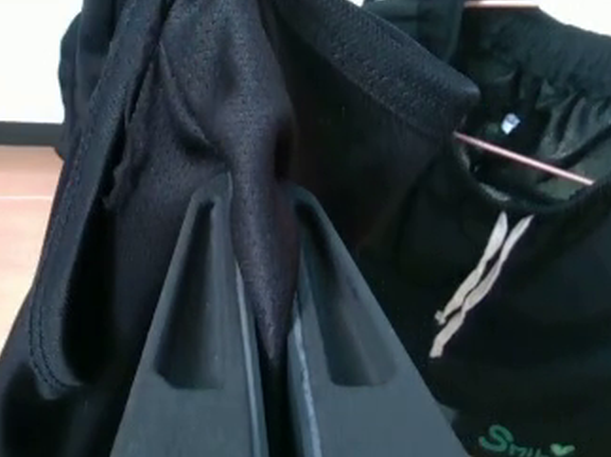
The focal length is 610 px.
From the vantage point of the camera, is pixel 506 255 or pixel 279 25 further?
pixel 506 255

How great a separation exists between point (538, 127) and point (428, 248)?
0.434 ft

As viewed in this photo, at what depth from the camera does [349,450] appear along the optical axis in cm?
8.2

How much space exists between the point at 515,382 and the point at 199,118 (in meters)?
0.585

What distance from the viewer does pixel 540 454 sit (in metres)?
0.675

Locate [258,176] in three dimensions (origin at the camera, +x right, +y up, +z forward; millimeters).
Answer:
(-9, 10, 115)

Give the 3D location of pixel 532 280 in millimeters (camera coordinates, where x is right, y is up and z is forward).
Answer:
(192, -45, 559)

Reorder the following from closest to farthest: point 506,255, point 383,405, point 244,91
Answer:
point 383,405 < point 244,91 < point 506,255

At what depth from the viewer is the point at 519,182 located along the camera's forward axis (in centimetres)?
55.1

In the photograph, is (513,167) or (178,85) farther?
(513,167)

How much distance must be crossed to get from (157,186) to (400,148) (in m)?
0.057

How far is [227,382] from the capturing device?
0.089m

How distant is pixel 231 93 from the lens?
11.9 cm

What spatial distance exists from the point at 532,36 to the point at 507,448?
16.78 inches

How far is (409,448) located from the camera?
0.083 meters

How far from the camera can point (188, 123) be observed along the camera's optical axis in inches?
4.84

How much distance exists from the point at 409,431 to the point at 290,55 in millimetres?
86

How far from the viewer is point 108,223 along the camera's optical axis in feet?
0.428

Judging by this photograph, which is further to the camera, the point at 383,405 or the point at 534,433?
the point at 534,433

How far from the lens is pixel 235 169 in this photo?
4.59 inches

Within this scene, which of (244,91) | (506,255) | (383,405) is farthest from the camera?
(506,255)

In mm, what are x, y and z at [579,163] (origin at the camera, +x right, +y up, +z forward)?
(220, 54, 534)

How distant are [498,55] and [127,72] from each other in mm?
449
